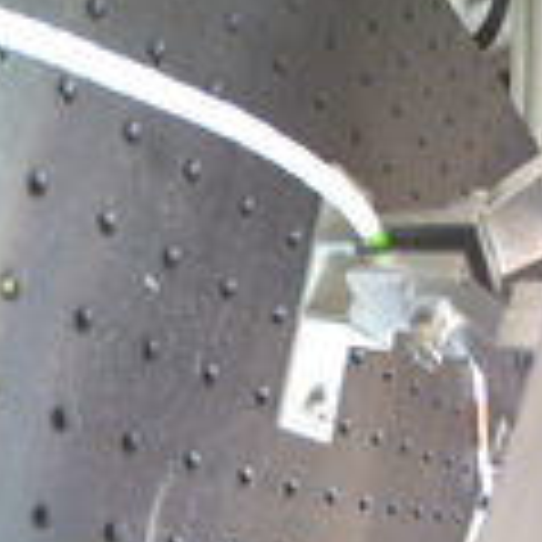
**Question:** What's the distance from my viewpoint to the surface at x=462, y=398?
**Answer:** About 26.5 cm.

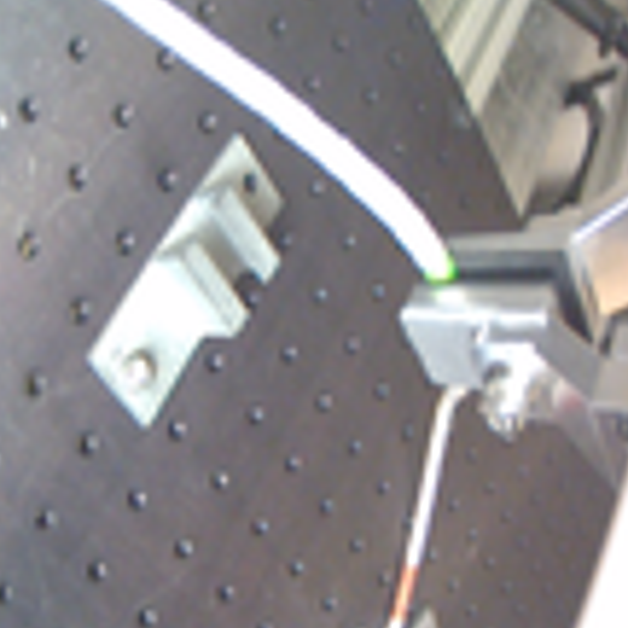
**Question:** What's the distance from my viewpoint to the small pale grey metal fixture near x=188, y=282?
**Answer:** About 20.1 cm.

